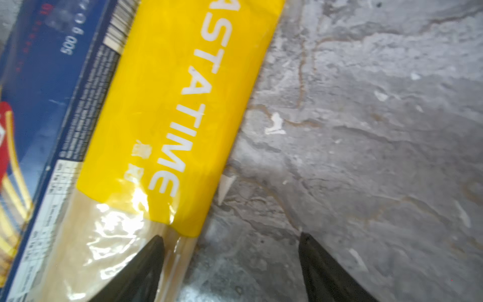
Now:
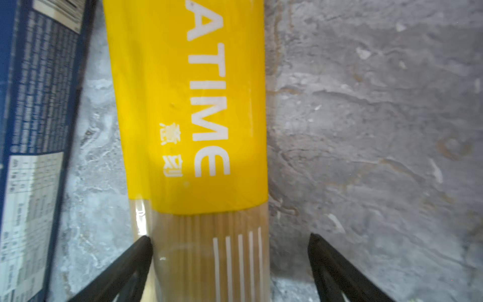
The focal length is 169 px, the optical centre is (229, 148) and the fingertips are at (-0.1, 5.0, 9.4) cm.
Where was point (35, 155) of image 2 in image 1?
[77, 161]
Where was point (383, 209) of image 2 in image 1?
[408, 250]
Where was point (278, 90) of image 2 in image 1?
[301, 122]
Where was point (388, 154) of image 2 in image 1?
[410, 192]
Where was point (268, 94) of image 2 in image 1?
[291, 125]
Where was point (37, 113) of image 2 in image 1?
[87, 125]
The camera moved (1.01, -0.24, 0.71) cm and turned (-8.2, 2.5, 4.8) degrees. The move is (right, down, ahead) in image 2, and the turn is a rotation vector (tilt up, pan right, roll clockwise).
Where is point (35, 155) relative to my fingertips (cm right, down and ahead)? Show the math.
In image 1: (77, 161)
Lens distortion: small
Without the rotation = (77, 161) rotated by (8.2, -2.5, -4.8) degrees = (65, 150)
Disparity in x = 65 - 35 = 30 px
Pixels from centre = 65 - 229 = -164 px
Depth = (focal length * move right - pixels from centre * move ahead) / disparity = (169 * 1.01 - (-164) * 0.71) / 30 = (170.69 - (-116.44)) / 30 = 287.13 / 30 = 9.6 cm
Right of the camera = (x - centre x) * depth / focal length = (35 - 229) * 9.6 / 169 = -11.0 cm
Down from the camera = (y - centre y) * depth / focal length = (155 - 148) * 9.6 / 169 = 0.4 cm
Offset = (right, down, depth) - fingertips = (-11.0, 0.4, 9.6) - (-0.1, 5.0, 9.4) = (-10.9, -4.6, 0.2) cm
Is that point where the fingertips would close? no
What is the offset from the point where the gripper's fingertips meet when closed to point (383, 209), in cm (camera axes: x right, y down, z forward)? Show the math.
In image 1: (408, 250)
Lens distortion: small
Without the rotation = (408, 250) rotated by (8.2, -2.5, -4.8) degrees = (389, 203)
Disparity in x = 389 - 383 = 6 px, too small to triangulate
Depth: about 9.2 cm
Right of the camera: about 8.4 cm
Down from the camera: about 3.1 cm
Offset = (right, down, depth) - fingertips = (8.4, 3.1, 9.2) - (-0.1, 5.0, 9.4) = (8.5, -1.9, -0.2) cm
Is that point where the fingertips would close? no
